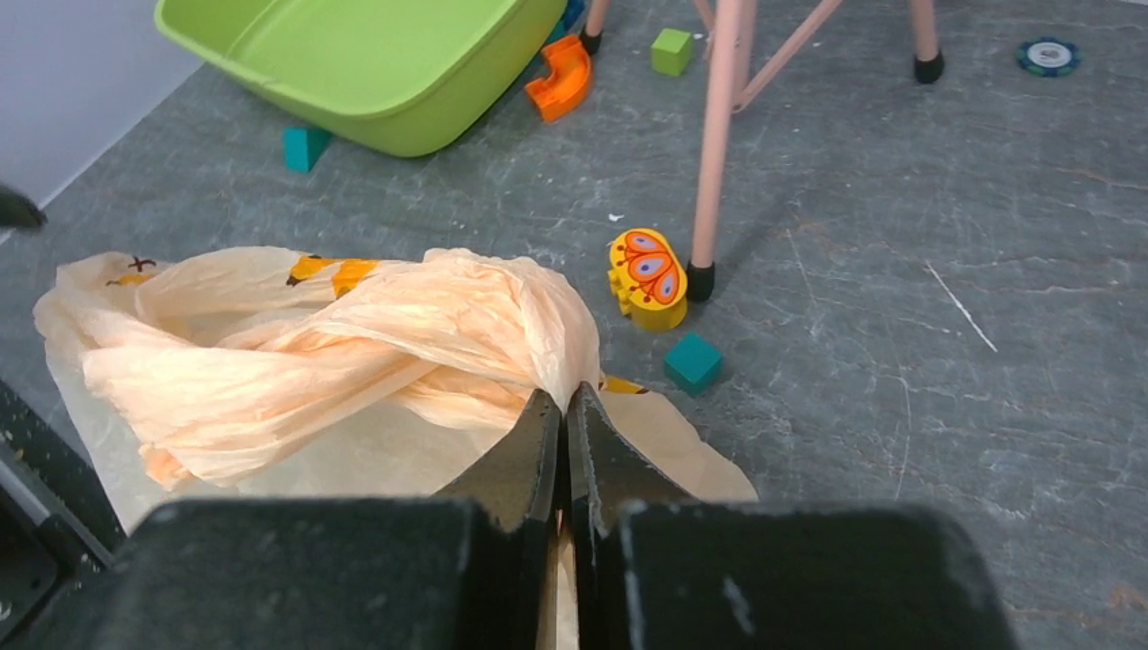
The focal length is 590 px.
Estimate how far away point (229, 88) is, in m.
0.584
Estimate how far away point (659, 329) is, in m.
0.382
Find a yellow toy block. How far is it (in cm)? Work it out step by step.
Pixel: (647, 274)
Edges: (625, 232), (670, 328)
Size in pixels = √((670 - 625)² + (328 - 232)²) = 106 px
Physical size ≈ 6.9 cm
Distance from the camera = focal length · physical size / size in pixels = 590 · 6.9 / 106 = 38.4 cm
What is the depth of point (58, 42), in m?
0.569
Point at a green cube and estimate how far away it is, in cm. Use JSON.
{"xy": [672, 50], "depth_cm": 46.7}
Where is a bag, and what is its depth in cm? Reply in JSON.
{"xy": [272, 371], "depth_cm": 14.3}
